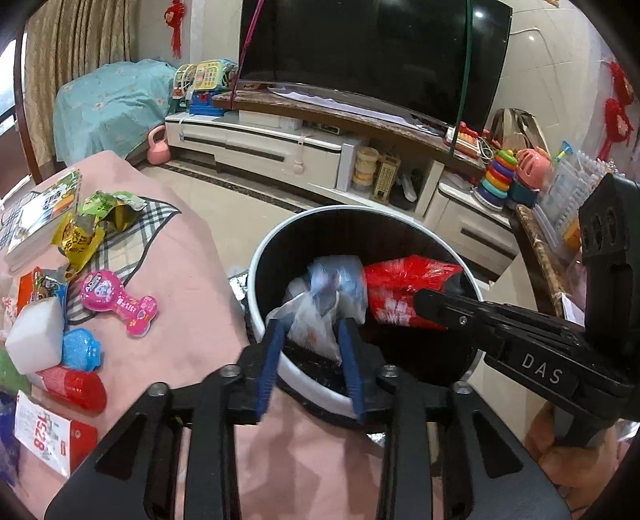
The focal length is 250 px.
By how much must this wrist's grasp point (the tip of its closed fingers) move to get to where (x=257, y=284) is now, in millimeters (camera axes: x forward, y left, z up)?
(41, 36, 19)

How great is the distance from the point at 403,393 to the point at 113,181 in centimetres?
47.5

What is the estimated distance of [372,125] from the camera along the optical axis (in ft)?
2.425

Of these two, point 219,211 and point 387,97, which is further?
point 219,211

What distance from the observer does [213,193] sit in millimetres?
1089

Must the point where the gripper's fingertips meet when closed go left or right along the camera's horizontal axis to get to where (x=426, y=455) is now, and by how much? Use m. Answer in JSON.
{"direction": "right", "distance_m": 0.028}

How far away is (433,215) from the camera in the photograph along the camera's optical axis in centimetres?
81.5

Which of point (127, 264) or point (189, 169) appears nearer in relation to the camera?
point (127, 264)

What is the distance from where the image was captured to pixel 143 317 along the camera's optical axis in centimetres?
15.1

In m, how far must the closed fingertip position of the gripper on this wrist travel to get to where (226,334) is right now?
0.065

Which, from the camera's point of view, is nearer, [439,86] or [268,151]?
[439,86]

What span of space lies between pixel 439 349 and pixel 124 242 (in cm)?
32.2

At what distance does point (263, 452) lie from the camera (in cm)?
10.9

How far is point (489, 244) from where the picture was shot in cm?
73.8

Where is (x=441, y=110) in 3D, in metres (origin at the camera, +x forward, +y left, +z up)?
(0.675, -0.479, 0.554)

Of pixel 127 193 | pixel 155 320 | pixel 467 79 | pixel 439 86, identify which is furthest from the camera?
pixel 439 86

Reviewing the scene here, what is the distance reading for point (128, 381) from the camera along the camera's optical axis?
12.3cm

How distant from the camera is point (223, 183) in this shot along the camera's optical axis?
114.4 cm

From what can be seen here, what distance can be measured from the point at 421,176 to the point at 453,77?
48.8cm

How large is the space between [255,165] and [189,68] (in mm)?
793

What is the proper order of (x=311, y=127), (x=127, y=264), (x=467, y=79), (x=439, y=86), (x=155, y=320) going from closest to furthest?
(x=155, y=320)
(x=127, y=264)
(x=467, y=79)
(x=439, y=86)
(x=311, y=127)

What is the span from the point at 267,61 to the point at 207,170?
0.671 meters

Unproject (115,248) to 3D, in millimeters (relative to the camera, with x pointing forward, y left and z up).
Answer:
(198, 201, 15)

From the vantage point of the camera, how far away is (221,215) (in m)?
0.982

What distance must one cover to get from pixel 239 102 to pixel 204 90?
345mm

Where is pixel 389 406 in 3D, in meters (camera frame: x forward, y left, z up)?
(0.063, -0.024, -0.044)

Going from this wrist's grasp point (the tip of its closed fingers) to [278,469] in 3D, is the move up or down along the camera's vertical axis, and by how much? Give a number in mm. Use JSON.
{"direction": "down", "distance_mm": 84}
